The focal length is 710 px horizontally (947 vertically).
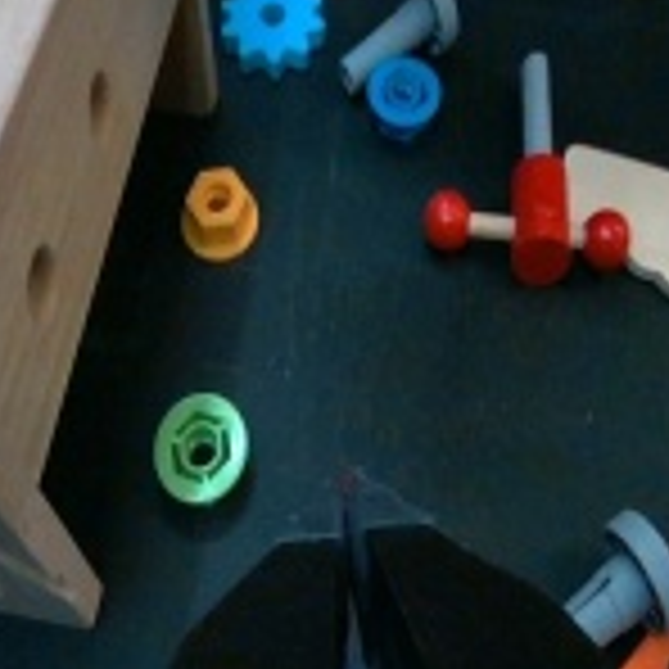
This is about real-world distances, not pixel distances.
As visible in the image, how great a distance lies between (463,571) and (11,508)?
163 mm

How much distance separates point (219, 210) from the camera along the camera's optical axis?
357 mm

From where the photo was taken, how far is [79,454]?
1.004 ft

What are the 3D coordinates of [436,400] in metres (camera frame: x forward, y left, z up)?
(0.318, -0.046, -0.022)

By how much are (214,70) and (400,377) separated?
16.5cm

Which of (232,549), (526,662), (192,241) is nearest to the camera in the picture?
(526,662)

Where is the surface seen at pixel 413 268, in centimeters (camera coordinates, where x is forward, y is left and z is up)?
(35.0, -3.9, 2.4)

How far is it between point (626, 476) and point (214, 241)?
20.7 centimetres

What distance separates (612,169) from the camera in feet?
1.220

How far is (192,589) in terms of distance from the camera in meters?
0.281

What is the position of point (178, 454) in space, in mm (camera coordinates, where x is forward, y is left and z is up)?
(294, 66, -38)

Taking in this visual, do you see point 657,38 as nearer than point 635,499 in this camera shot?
No

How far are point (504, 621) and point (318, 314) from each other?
0.844 feet

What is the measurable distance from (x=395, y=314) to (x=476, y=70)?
0.449 ft

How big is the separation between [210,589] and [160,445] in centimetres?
5.0

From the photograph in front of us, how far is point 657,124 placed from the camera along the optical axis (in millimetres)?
392

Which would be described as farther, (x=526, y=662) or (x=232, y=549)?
(x=232, y=549)

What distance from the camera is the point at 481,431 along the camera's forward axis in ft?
1.023

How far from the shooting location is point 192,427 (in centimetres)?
30.0

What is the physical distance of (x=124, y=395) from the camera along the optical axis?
0.319 meters

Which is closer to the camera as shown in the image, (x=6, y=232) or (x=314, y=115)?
(x=6, y=232)

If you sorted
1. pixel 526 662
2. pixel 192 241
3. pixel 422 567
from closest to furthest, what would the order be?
pixel 526 662 < pixel 422 567 < pixel 192 241

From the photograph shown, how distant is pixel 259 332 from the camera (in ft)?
1.095
